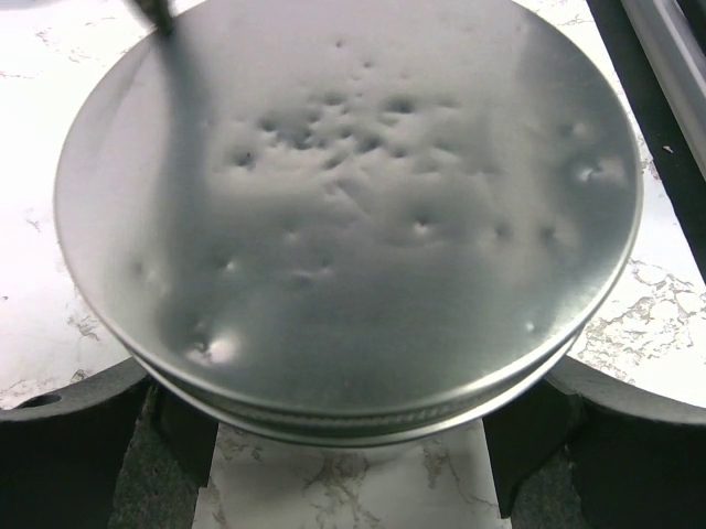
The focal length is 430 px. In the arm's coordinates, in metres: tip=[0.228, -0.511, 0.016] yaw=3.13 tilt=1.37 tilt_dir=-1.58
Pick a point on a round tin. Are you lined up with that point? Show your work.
Round tin: pixel (353, 209)
Where the gripper would land if lowered vertically: (354, 320)
Error right in the picture ~ 0.003 m
Error up in the picture ~ -0.020 m, ignoring height (the point only appears above the landing spot because of the viewpoint)
Picture right, in the arm's axes = (cos(yaw), sin(yaw)) = (cos(3.13), sin(3.13)) = (-1.000, 0.012)
Picture up, in the arm's axes = (-sin(yaw), cos(yaw)) = (-0.012, -1.000)
Move = error right * picture right + error up * picture up = 0.003 * (-1.000, 0.012) + (-0.020) * (-0.012, -1.000) = (-0.003, 0.020) m
Goal = tip + move = (0.228, -0.511) + (-0.003, 0.020) = (0.225, -0.491) m
Distance to move = sqrt((-0.003)**2 + 0.020**2) = 0.02022 m
Lined up (within 0.02 m)? 0.02022 >= 0.02, so no
